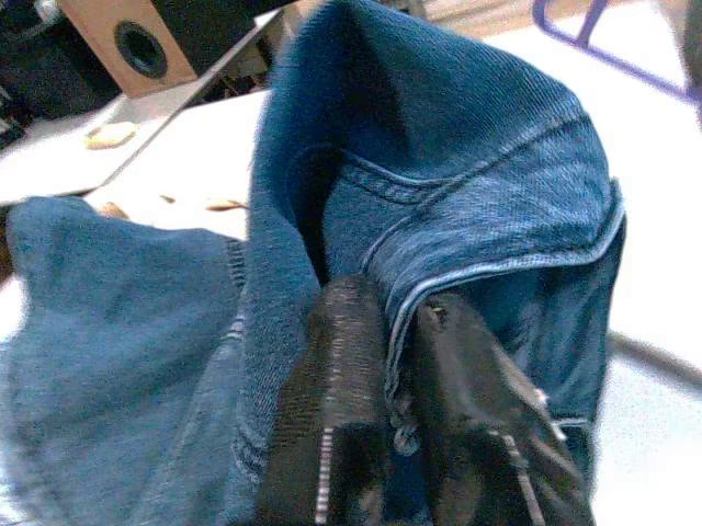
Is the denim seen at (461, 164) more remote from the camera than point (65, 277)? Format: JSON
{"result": false}
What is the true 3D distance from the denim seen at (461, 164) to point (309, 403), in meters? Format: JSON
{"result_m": 0.073}
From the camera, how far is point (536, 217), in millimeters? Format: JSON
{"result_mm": 95}
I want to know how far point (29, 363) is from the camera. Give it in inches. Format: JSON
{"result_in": 7.0}
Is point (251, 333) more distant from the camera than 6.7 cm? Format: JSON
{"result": true}
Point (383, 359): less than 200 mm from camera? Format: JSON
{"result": true}
